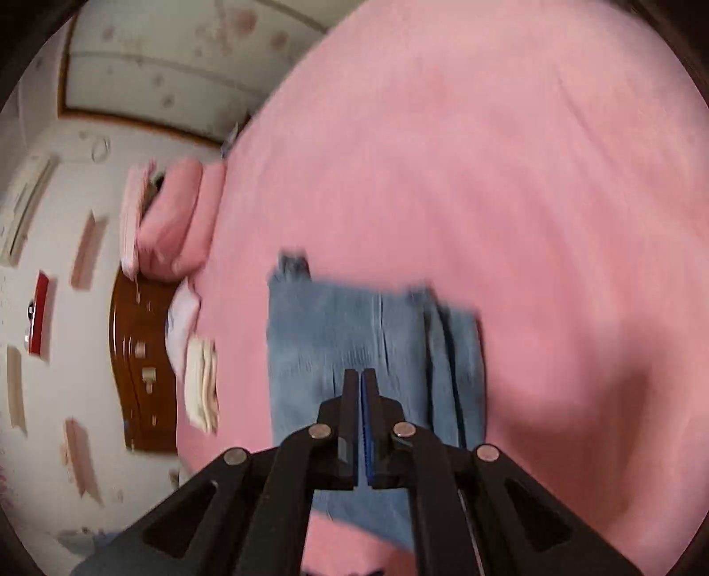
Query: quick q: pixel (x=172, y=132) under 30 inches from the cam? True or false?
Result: False.
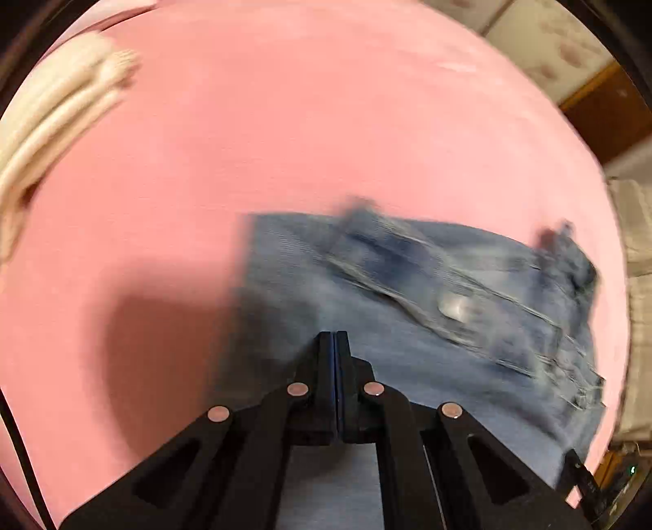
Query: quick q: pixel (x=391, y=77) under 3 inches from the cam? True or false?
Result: False.
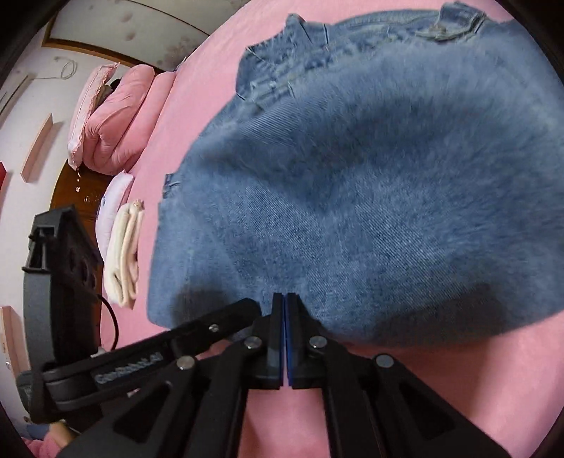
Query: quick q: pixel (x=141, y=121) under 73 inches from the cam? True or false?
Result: True.
